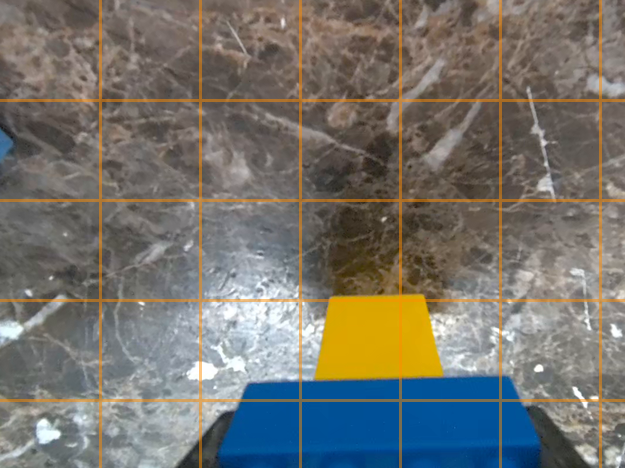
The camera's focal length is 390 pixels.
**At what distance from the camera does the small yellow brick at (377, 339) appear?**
about 4.4 inches

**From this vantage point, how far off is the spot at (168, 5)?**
about 4.4 inches

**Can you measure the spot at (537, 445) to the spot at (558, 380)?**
about 2.9 inches

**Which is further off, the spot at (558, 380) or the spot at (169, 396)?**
the spot at (169, 396)

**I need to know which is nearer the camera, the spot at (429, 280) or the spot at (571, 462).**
the spot at (571, 462)

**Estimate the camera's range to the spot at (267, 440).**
about 3.4 inches

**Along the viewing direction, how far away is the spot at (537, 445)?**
about 2.9 inches

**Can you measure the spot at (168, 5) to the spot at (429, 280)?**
about 4.2 inches

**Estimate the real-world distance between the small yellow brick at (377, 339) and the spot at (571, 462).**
about 2.1 inches

